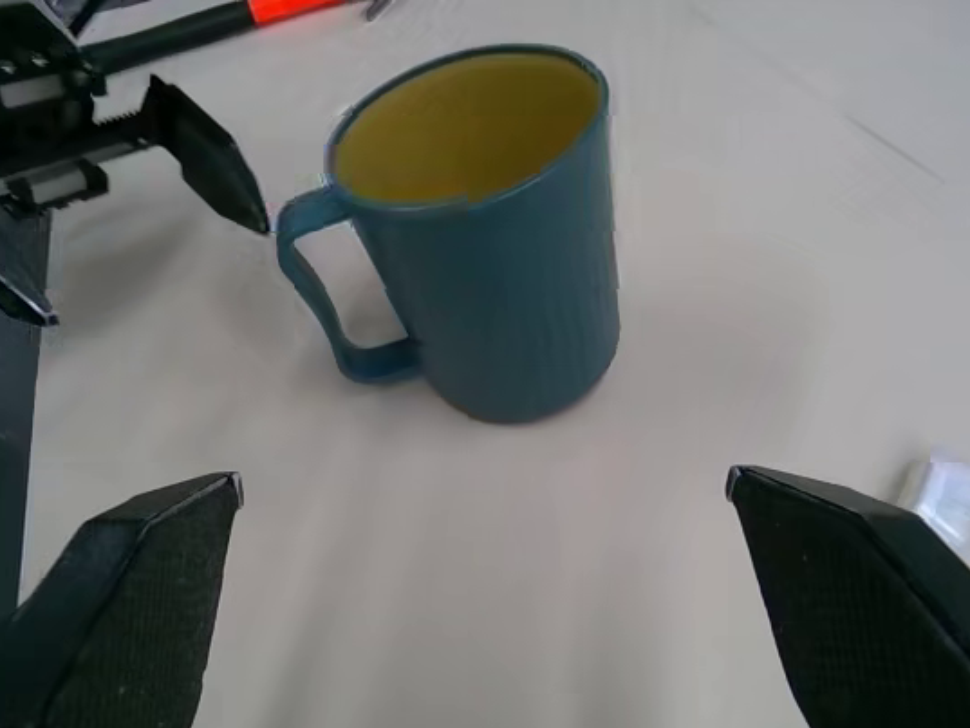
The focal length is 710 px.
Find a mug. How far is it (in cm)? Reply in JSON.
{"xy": [497, 233], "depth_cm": 18.6}
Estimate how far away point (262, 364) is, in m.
0.292
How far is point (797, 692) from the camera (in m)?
0.085
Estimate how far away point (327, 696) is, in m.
0.203
